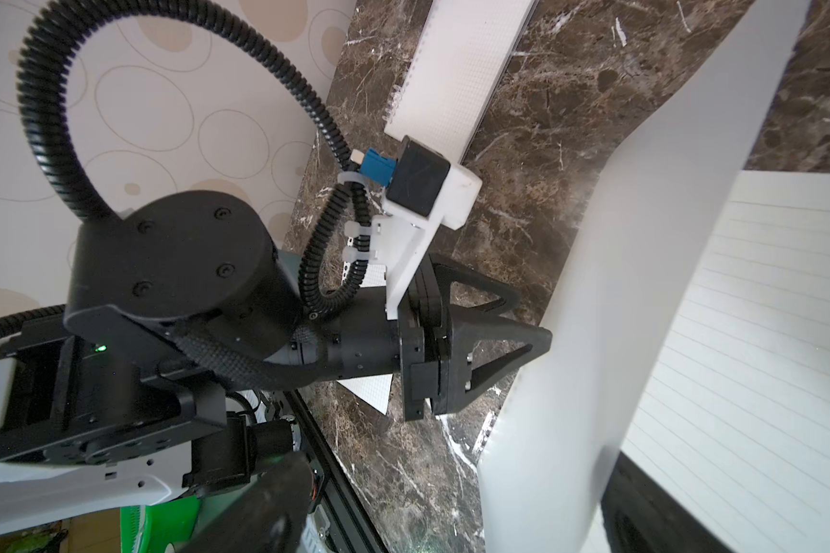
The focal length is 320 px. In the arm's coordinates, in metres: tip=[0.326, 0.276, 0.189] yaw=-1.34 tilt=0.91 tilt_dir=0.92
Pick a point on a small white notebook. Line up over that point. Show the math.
Small white notebook: at (771, 432)
Where the gripper would land: (609, 402)
Gap right in the picture ≈ 0.082 m
Gap up in the picture ≈ -0.008 m
Picture right, in the arm's axes = (cos(yaw), sin(yaw)) = (cos(-1.34), sin(-1.34)) = (0.229, -0.973)
Picture up, in the arm's axes = (-sin(yaw), cos(yaw)) = (0.973, 0.229)
Move = gap right * picture right + gap up * picture up = 0.082 * (0.229, -0.973) + (-0.008) * (0.973, 0.229) = (0.011, -0.082) m
Goal = tip + move = (0.326, 0.276) + (0.011, -0.082) = (0.337, 0.194) m
Length of the move = sqrt(0.011^2 + (-0.082)^2) = 0.083 m
Lined up already (within 0.02 m)? 0.083 >= 0.02, so no
